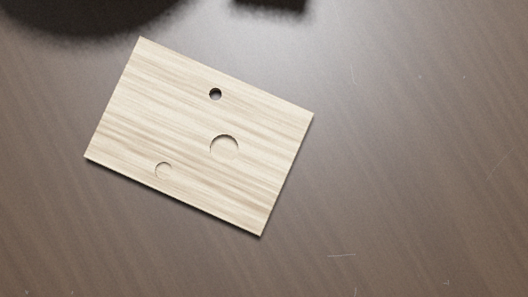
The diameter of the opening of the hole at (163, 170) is 10 mm.
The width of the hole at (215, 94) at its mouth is 7 mm.
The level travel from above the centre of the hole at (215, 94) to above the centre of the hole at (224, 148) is 31 mm.
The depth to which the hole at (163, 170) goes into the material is 4 mm.
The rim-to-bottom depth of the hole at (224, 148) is 7 mm.
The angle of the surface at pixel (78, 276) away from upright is 90°.
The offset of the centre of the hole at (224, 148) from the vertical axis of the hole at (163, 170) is 36 mm.
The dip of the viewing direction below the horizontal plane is 87°.
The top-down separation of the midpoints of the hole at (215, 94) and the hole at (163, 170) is 52 mm.
